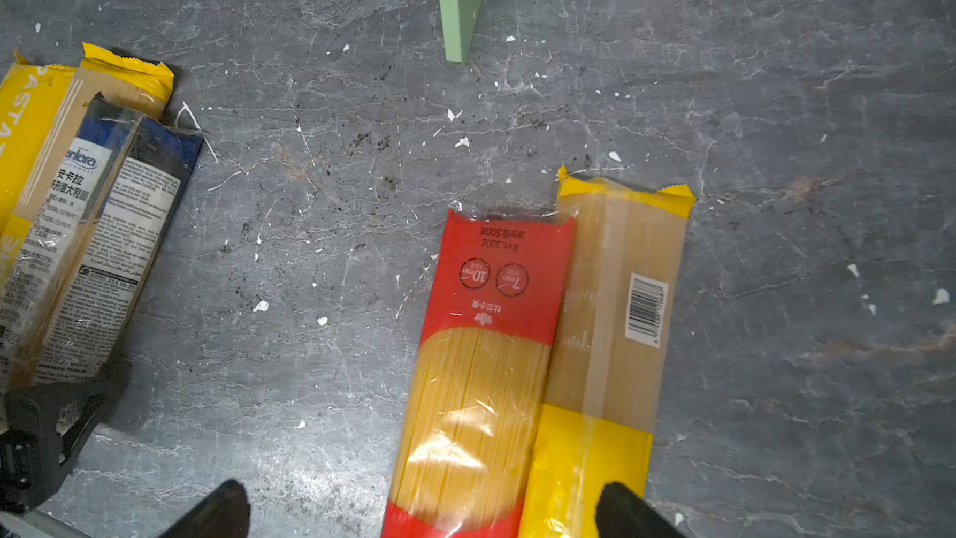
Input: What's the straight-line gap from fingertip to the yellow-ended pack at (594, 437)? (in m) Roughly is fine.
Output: 0.14 meters
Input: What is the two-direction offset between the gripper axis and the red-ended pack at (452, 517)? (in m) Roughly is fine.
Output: right: 0.01 meters / down: 0.11 meters
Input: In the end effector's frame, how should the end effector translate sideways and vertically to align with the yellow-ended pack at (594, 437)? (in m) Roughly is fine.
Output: right: 0.09 meters / down: 0.07 meters
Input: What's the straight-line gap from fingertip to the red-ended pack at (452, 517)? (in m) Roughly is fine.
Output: 0.13 meters
